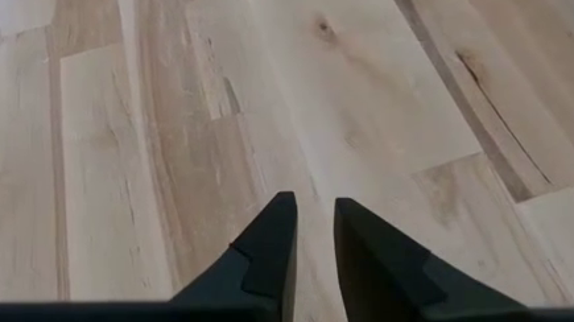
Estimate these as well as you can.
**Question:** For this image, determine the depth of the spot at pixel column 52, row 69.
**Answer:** ~273 mm

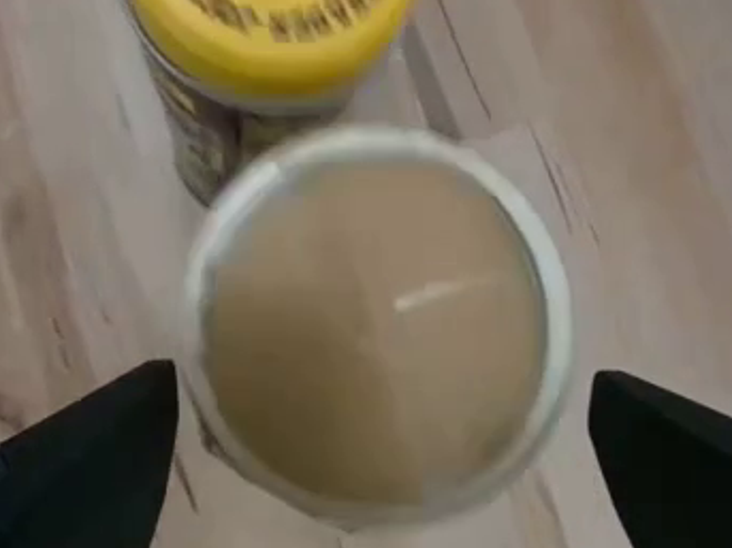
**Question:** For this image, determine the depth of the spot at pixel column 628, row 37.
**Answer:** ~243 mm

